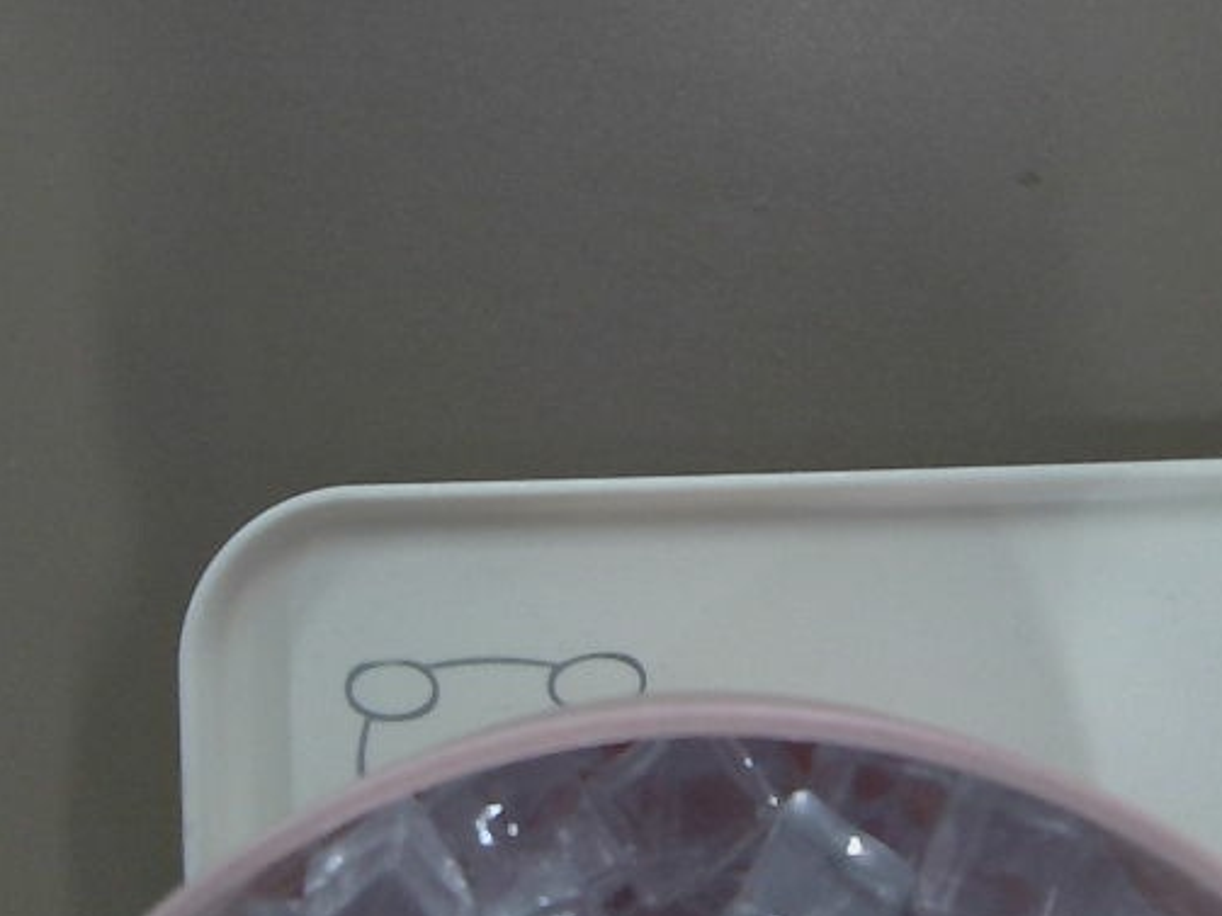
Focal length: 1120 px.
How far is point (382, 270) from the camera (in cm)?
23.3
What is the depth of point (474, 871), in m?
0.161
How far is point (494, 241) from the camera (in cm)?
23.2
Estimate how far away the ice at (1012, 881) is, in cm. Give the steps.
Actual size ≈ 2.2 cm
Edge pixels: (926, 853), (1085, 906)
Apparent size = sqrt((1085 - 926)^2 + (906 - 853)^2) = 168 px
Distance from the camera = focal length * actual size / apparent size = 1120 * 2.2 / 168 = 14.7 cm
